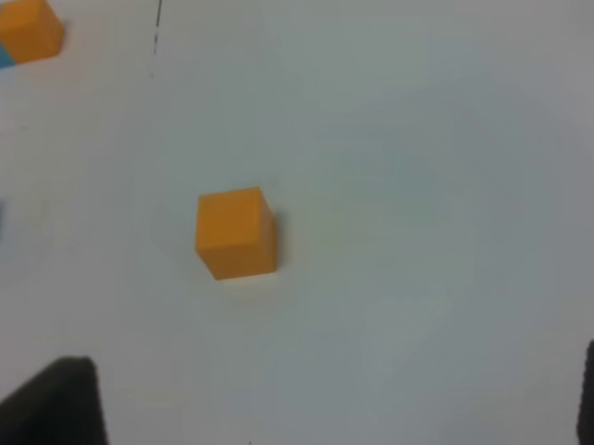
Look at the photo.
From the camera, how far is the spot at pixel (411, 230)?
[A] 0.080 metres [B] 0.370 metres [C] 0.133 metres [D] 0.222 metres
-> B
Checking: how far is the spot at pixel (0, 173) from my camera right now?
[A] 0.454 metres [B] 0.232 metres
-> A
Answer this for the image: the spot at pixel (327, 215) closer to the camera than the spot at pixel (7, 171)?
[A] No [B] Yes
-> B
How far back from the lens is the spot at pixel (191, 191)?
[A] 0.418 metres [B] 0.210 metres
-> A
